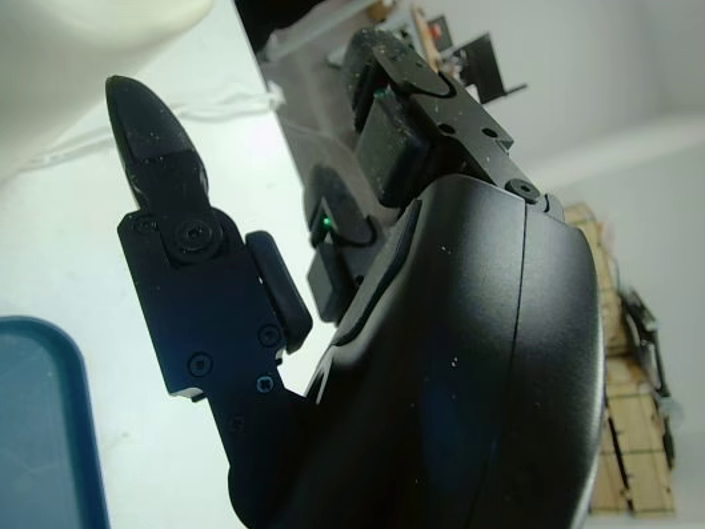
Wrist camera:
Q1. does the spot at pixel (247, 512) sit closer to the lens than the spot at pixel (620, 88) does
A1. Yes

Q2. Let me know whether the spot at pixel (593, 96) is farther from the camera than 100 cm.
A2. Yes

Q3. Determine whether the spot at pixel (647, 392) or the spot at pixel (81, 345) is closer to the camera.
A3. The closer one is the spot at pixel (81, 345).

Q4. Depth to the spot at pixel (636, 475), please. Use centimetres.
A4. It's about 238 cm away.

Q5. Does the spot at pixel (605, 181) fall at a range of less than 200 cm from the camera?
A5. No

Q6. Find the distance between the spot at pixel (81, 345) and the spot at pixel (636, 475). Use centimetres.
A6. It's about 302 cm.

